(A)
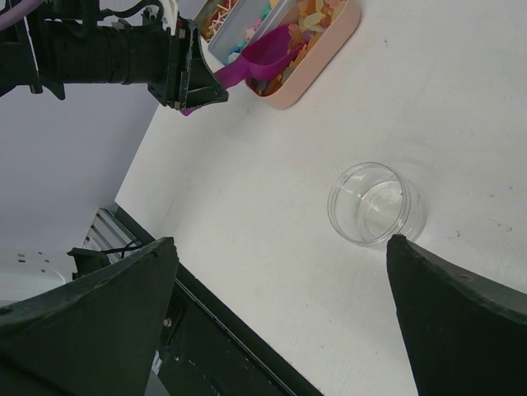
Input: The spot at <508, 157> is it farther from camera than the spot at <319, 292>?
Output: no
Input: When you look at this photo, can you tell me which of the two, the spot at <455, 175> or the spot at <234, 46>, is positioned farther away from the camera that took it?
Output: The spot at <234, 46>, by depth.
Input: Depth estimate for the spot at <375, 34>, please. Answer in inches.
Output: Roughly 18.0 in.
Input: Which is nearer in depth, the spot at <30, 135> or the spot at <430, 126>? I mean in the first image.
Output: That would be the spot at <430, 126>.
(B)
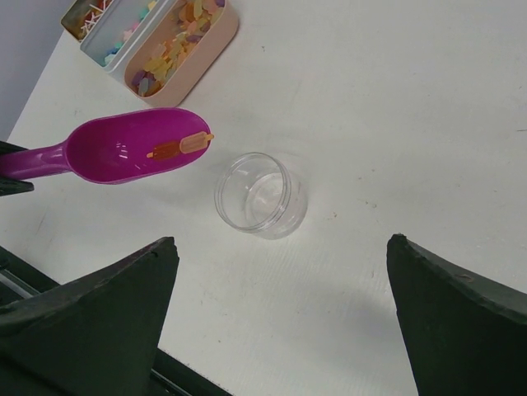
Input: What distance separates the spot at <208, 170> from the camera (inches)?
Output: 18.3 in, roughly.
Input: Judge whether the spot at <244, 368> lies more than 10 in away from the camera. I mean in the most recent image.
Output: yes
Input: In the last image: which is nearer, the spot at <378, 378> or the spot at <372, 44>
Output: I'd say the spot at <378, 378>.
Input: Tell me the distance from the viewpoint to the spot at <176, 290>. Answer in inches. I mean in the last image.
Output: I'd say 16.9 in.
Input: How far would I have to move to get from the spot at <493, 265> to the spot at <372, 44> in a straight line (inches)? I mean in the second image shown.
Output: Looks like 11.0 in.
